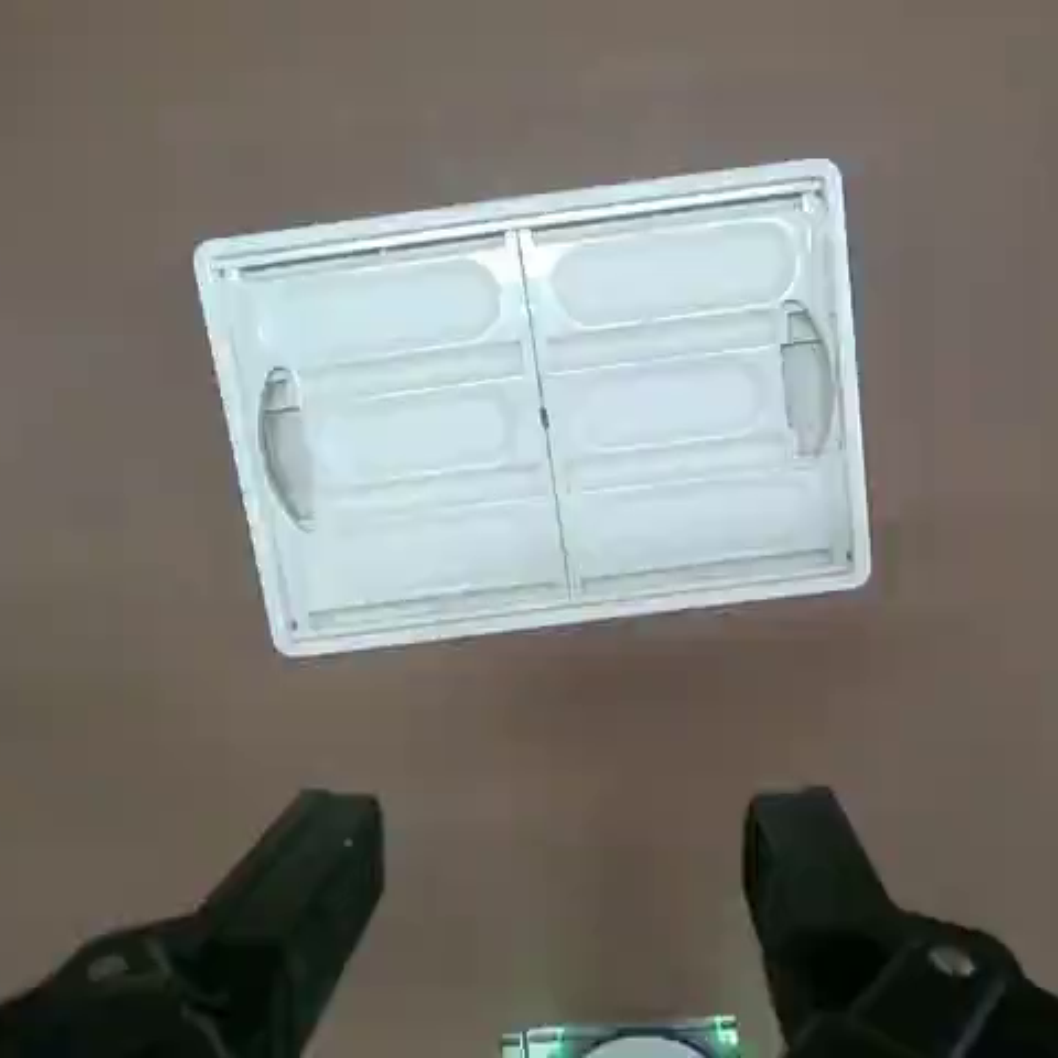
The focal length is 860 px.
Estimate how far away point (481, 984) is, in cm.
69.1
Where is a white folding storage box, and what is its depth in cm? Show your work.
Pixel: (545, 408)
Opposite edges: (234, 448), (855, 371)
Span in pixels = √((855 - 234)² + (448 - 371)²) = 626 px
Actual span ≈ 41.6 cm
Distance = focal length · actual span / span in pixels = 860 · 41.6 / 626 = 57.2 cm
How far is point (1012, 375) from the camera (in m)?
0.596
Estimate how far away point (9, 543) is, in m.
0.616
